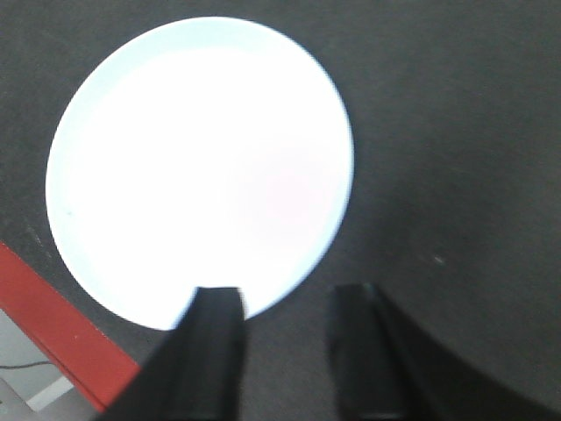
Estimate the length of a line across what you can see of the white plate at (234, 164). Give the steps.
Physical size ≈ 18.9 cm
Edges: (46, 193), (352, 147)
Size in pixels = √((352 − 46)² + (193 − 147)²) = 309 px
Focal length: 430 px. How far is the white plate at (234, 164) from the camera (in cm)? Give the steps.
Distance = focal length × physical size / size in pixels = 430 × 18.9 / 309 = 26.3 cm
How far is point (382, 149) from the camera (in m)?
0.248
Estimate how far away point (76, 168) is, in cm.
27.5
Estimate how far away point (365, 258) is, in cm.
23.5
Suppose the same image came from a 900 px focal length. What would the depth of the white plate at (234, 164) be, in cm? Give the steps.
Distance = focal length × physical size / size in pixels = 900 × 18.9 / 309 = 55.0 cm
